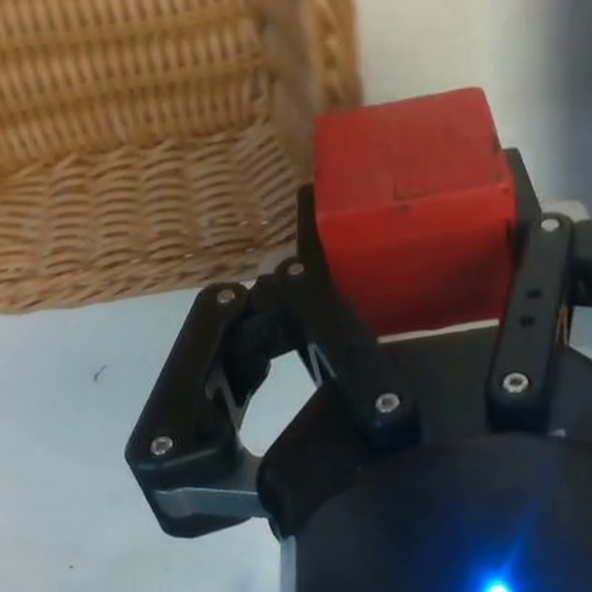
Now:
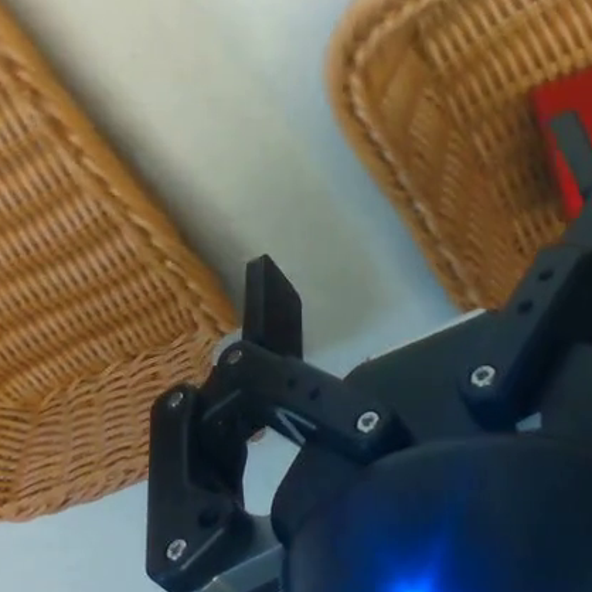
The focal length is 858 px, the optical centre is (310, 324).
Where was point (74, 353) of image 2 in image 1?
[83, 118]
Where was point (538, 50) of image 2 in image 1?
out of view
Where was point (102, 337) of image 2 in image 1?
[127, 106]
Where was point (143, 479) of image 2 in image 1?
[149, 293]
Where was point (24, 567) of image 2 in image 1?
out of view
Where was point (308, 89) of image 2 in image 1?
out of view
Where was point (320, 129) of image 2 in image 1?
out of view
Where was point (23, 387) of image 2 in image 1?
out of view
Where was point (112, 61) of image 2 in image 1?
out of view
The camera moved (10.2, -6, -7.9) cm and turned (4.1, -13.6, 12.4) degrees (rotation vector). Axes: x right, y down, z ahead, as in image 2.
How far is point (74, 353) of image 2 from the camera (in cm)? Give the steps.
Same point in image 1: (83, 118)
Lens distortion: small
With the camera's turn undone = (83, 118) rotated by (-4.1, 13.6, -12.4) degrees = (262, 217)
Parallax in x = 262 - 74 = 188 px
Pixels from centre = 262 - 310 = -48 px
Depth = (focal length * move right - pixels from centre * move ahead) / parallax = (858 * 10.2 - (-48) * (-7.9)) / 188 = (8751.6 - 379.2) / 188 = 8372.4 / 188 = 44.5 cm
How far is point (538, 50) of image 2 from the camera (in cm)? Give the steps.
Same point in image 1: out of view, so can't triangulate
Depth ~ 33.8 cm
